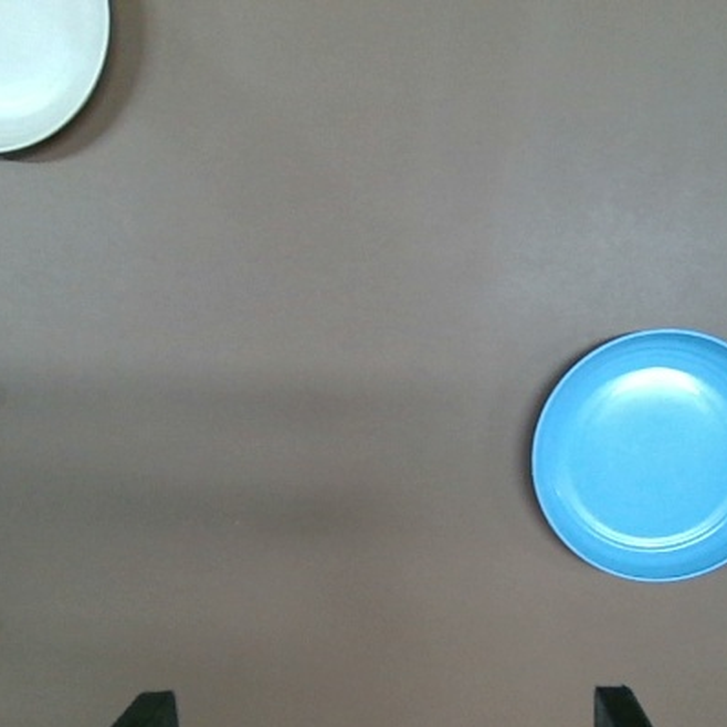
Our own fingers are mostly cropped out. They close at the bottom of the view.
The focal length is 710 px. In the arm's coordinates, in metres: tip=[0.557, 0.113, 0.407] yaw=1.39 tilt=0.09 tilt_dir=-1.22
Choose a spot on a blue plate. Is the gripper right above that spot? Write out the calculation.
Blue plate: at (663, 433)
Spot straight below the gripper: (454, 434)
Error right in the image ≈ 0.165 m
Error up in the image ≈ 0.001 m
Image right, in the arm's axes = (cos(yaw), sin(yaw)) = (cos(1.39), sin(1.39)) = (0.180, 0.984)
Image up, in the arm's axes = (-sin(yaw), cos(yaw)) = (-0.984, 0.180)
Move = error right * image right + error up * image up = 0.165 * (0.180, 0.984) + 0.001 * (-0.984, 0.180) = (0.029, 0.163) m
Target = tip + move = (0.557, 0.113) + (0.029, 0.163) = (0.586, 0.276) m
Distance to move = sqrt(0.029^2 + 0.163^2) = 0.166 m
Lined up (within 0.02 m)? 0.166 >= 0.02, so no
